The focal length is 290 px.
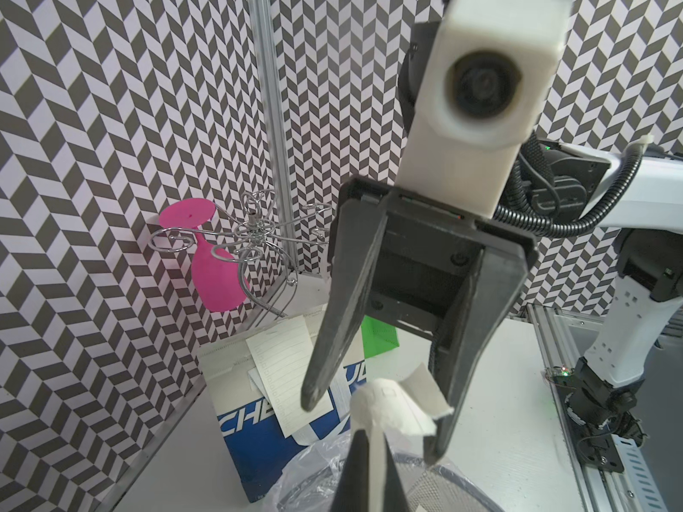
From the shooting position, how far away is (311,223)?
33.47 inches

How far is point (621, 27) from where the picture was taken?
18.67 inches

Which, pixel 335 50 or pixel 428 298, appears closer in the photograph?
pixel 428 298

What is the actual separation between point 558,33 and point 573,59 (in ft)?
2.024

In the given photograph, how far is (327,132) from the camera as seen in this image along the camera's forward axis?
0.709 metres

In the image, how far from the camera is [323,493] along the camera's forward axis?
22.3 cm

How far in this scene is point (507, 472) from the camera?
44.5cm

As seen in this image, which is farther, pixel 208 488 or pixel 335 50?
pixel 335 50

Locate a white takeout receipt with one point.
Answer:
[388,406]

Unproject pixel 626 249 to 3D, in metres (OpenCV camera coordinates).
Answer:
(0.360, -0.009, 0.341)

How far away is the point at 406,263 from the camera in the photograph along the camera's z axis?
152mm

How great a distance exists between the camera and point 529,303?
2.558ft

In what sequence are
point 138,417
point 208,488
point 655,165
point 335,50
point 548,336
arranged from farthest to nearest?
point 548,336 → point 335,50 → point 138,417 → point 208,488 → point 655,165

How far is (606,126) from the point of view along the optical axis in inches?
21.22

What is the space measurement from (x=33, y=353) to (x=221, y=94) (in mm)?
462

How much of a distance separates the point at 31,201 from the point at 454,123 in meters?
0.428

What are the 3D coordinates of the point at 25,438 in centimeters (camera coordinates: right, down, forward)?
(-36.6, 19.8, 34.2)

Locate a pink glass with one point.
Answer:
(211, 275)

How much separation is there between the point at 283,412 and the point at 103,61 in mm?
453
